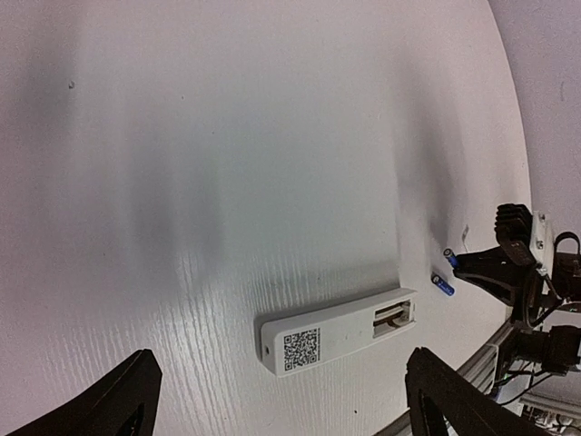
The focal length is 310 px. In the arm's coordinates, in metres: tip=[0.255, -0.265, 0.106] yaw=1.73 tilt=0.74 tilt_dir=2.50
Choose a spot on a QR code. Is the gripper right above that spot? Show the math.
QR code: at (301, 345)
Going straight down, the gripper lands at: (191, 306)
Gap right in the picture ≈ 0.066 m
Gap up in the picture ≈ -0.030 m
Picture right, in the arm's axes = (cos(yaw), sin(yaw)) = (cos(1.73), sin(1.73)) = (-0.159, 0.987)
Picture up, in the arm's axes = (-sin(yaw), cos(yaw)) = (-0.987, -0.159)
Move = gap right * picture right + gap up * picture up = 0.066 * (-0.159, 0.987) + (-0.030) * (-0.987, -0.159) = (0.019, 0.070) m
New position = tip + move = (0.255, -0.265) + (0.019, 0.070) = (0.274, -0.195) m
Length of the move = sqrt(0.019^2 + 0.070^2) = 0.073 m
Lined up (within 0.02 m)? 0.073 >= 0.02, so no
